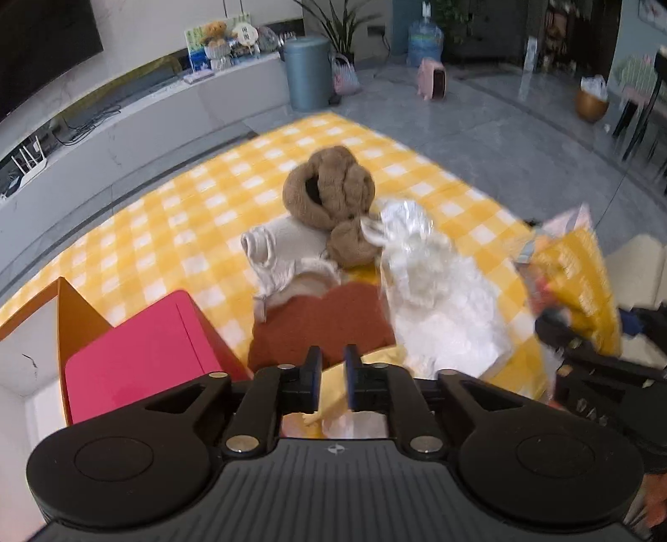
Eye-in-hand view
(1) I want to know how far the surface at (555, 144) is from the camera. (in feet)
Solution: About 4.2 feet.
(2) I want to know how far the surface at (479, 147) is from the camera. (in feet)
Solution: About 4.0 feet.
(3) I want to know how far the surface at (326, 58) is from the camera. (in feet)
Solution: About 4.4 feet.
(4) I want to know how far the surface at (241, 263) is from the camera. (in feet)
Solution: About 1.1 feet.
(5) I want to know how far the surface at (291, 401) is from the camera. (in feet)
Solution: About 0.3 feet.
(6) I want to know how far the surface at (221, 135) is from the camera. (in feet)
Solution: About 4.7 feet.
(7) the depth at the surface at (128, 164)? (in feet)
Solution: About 4.2 feet.
(8) Checking: how far is the surface at (555, 144) from the surface at (241, 263)? (in feet)
Solution: About 5.7 feet.
